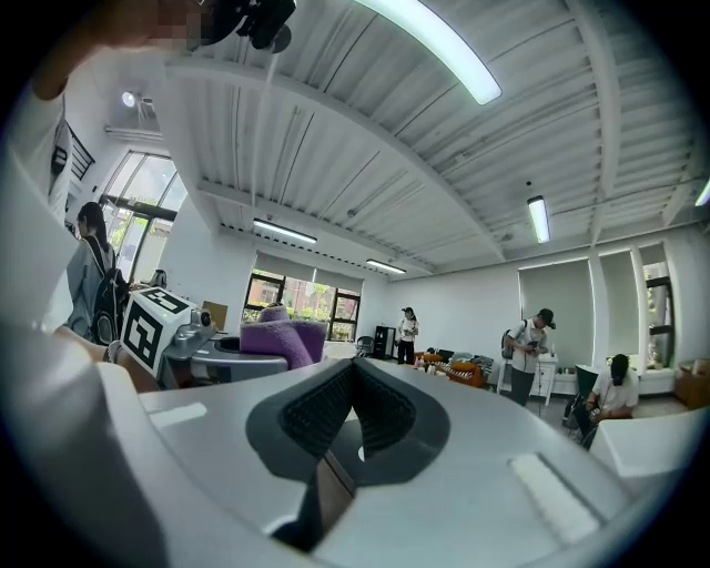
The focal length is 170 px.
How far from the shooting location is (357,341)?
5.16m

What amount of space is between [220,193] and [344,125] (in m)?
2.27

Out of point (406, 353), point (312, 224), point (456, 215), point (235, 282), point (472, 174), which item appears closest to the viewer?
point (472, 174)

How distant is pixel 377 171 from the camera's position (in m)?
1.79

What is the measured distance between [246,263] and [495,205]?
525.6 centimetres

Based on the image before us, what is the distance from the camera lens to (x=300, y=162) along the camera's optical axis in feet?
5.80

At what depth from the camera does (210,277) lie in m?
3.39

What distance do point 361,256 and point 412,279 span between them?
1.88 m

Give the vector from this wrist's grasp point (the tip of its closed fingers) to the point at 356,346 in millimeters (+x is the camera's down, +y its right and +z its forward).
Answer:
(2130, 83, 4823)

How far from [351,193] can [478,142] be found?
166.7 cm

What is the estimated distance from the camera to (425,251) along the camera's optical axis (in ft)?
11.99

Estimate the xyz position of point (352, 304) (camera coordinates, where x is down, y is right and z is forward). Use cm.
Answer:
(93.4, -6.4, 538.5)

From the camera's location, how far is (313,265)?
487.2 cm

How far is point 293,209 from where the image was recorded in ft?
8.89

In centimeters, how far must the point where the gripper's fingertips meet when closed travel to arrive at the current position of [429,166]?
205.9

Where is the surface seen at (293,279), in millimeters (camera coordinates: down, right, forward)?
(95, -1740, 4658)

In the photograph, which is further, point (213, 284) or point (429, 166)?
point (213, 284)

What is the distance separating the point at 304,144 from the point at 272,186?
985 millimetres

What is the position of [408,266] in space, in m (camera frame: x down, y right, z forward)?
(-0.258, 1.581, 4.731)

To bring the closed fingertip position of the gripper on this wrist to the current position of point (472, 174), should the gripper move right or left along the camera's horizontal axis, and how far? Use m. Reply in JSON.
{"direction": "right", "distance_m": 1.348}

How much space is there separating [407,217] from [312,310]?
3.63 meters

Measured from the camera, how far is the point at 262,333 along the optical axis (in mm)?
166

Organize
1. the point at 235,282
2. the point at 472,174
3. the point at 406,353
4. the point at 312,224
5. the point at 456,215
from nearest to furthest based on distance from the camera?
the point at 472,174 < the point at 456,215 < the point at 312,224 < the point at 406,353 < the point at 235,282

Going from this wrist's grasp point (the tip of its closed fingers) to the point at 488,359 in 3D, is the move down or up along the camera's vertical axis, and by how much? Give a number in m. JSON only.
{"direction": "down", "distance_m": 1.696}

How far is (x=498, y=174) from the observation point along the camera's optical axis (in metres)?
1.37

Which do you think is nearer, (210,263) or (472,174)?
(472,174)

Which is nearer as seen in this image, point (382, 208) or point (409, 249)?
point (382, 208)
